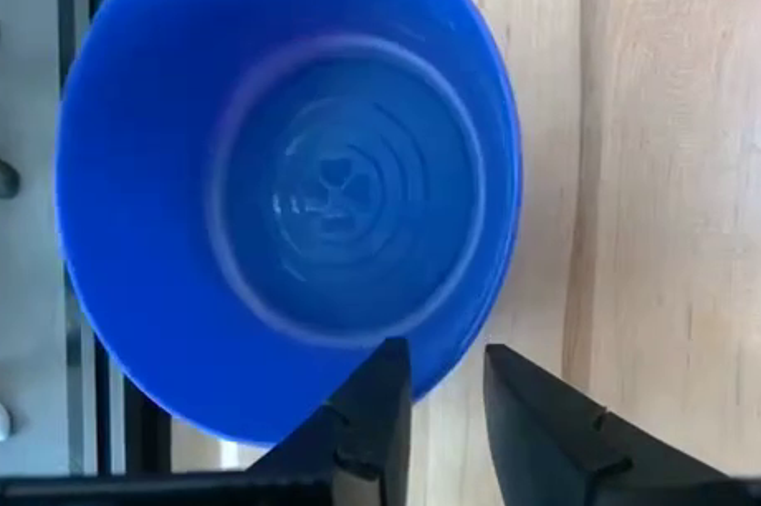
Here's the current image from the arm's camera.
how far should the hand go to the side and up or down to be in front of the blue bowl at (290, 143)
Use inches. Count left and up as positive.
+1.8, +1.4
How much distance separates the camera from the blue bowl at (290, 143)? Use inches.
6.5
